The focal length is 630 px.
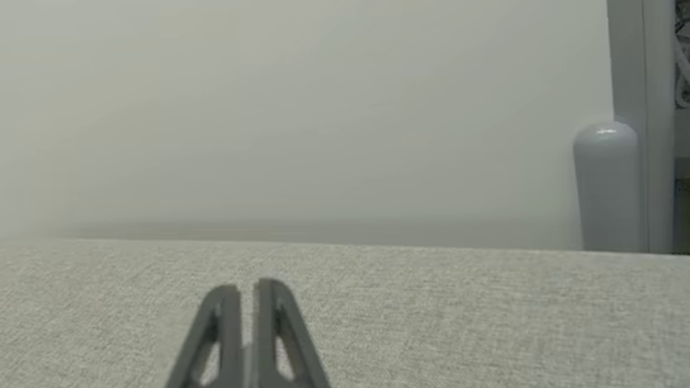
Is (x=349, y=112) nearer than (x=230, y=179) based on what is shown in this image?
Yes

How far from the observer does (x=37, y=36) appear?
0.530 m

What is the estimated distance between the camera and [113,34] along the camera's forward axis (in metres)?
0.503

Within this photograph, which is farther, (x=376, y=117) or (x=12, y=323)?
(x=376, y=117)

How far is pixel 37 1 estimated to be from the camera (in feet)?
1.649

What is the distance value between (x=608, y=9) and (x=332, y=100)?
189 millimetres

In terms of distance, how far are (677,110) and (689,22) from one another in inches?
2.35

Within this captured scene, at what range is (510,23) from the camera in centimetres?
40.2

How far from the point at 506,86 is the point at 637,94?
0.075 m

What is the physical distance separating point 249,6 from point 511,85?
0.189 meters

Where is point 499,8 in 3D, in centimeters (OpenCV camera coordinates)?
(9.1, -11.3, 39.8)

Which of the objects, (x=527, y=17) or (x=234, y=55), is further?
(x=234, y=55)

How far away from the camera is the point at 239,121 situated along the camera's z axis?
0.526m

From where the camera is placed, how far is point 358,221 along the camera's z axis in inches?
22.03

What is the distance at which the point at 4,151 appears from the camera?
665mm

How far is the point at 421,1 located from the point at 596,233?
0.207 metres

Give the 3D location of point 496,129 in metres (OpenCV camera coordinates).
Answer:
(0.103, -0.045, 0.456)

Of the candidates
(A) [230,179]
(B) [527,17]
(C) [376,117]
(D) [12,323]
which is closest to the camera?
(D) [12,323]

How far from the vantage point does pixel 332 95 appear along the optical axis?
18.80 inches

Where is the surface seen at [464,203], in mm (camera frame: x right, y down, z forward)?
(91, 7, 509)

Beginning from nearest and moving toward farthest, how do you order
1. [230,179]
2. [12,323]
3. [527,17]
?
[12,323]
[527,17]
[230,179]

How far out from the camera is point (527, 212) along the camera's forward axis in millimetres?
496

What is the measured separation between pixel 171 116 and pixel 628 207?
36.5 centimetres
